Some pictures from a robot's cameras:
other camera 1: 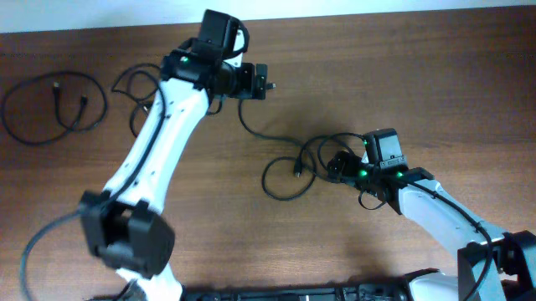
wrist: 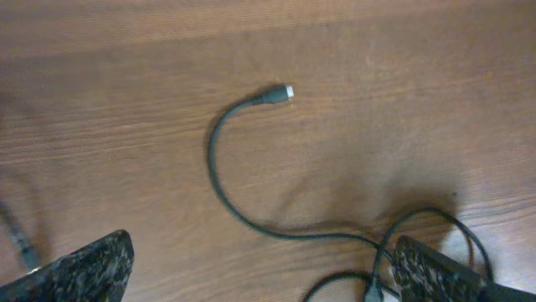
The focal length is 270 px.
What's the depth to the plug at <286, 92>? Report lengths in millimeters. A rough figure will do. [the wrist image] Around 292 millimeters.
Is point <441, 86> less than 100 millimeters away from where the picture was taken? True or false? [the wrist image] False.
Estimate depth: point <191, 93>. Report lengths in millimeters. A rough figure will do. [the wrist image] Around 288 millimeters.
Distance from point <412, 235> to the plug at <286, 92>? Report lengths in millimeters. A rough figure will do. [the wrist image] Around 219 millimeters.
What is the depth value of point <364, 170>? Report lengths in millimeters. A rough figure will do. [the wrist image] Around 310 millimeters.
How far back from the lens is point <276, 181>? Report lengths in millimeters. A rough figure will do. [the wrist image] Around 295 millimeters.
